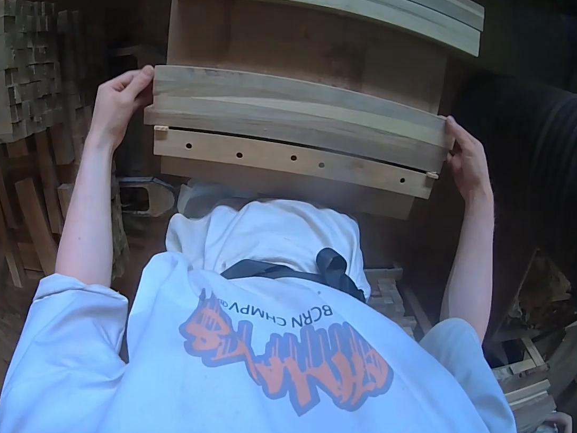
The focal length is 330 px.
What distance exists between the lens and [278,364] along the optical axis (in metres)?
0.245

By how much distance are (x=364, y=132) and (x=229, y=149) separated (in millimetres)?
202

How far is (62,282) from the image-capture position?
29.4cm

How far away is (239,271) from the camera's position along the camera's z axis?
416mm

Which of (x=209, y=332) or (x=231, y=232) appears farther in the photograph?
(x=231, y=232)

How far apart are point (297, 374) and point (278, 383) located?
2.1 cm

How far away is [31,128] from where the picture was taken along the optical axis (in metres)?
0.605

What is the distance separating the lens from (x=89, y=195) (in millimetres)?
359

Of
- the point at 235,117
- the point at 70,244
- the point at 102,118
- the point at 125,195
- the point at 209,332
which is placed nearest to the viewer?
the point at 209,332

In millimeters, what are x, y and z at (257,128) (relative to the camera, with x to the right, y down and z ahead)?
(-41, -125, 456)

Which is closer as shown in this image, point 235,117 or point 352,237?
point 235,117

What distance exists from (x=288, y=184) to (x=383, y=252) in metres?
1.233

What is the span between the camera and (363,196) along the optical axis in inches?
22.00

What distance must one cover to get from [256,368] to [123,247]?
1.147 m

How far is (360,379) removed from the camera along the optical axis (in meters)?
0.227

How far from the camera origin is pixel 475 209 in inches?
17.64

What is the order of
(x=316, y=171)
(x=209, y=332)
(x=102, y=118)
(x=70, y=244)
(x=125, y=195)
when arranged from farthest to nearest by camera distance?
(x=125, y=195)
(x=316, y=171)
(x=102, y=118)
(x=70, y=244)
(x=209, y=332)

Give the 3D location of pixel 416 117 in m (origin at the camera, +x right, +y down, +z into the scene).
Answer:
(0.203, -0.149, 0.460)

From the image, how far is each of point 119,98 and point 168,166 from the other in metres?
0.160

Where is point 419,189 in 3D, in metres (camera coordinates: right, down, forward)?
(0.223, -0.045, 0.519)

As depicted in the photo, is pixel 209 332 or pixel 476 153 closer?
pixel 209 332

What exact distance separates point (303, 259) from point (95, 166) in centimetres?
30.3

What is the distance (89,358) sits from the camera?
0.225 m
